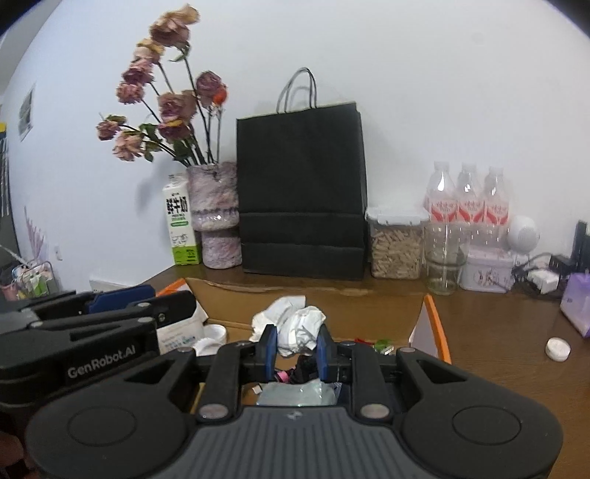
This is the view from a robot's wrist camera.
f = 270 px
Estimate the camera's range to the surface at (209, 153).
51.4cm.
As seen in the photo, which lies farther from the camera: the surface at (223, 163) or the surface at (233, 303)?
The surface at (223, 163).
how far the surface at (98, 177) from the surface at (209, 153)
67.4cm.
